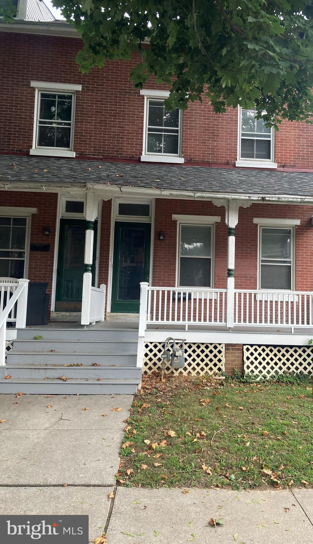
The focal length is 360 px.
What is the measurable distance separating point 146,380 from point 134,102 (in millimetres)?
7035

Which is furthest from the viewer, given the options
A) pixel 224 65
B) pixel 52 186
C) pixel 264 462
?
pixel 52 186

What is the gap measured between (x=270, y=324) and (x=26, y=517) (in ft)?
18.0

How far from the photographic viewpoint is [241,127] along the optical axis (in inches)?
380

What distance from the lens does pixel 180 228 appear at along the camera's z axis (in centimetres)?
913

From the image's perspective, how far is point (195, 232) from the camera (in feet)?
30.1

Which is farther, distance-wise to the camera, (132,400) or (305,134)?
(305,134)

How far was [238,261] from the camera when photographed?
905cm

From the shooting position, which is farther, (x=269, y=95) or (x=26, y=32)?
(x=26, y=32)

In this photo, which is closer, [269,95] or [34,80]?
[269,95]

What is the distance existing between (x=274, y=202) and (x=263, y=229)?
1.83m

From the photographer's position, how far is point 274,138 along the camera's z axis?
9.55 metres

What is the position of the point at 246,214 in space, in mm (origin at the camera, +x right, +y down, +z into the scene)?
(2303, -1464, 9133)

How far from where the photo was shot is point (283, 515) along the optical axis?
287 centimetres

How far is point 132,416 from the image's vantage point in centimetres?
492

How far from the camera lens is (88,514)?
9.27 ft

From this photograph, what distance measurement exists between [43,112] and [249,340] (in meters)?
7.72

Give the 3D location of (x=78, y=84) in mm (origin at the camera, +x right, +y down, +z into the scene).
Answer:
(-2023, -4901, 9305)

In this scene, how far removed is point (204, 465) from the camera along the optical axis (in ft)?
11.9

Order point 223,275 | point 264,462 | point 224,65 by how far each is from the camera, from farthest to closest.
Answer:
point 223,275
point 224,65
point 264,462

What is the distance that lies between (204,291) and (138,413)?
9.66 feet

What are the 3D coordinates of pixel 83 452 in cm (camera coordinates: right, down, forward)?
(-79, 196, 387)

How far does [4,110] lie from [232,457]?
9.45 m
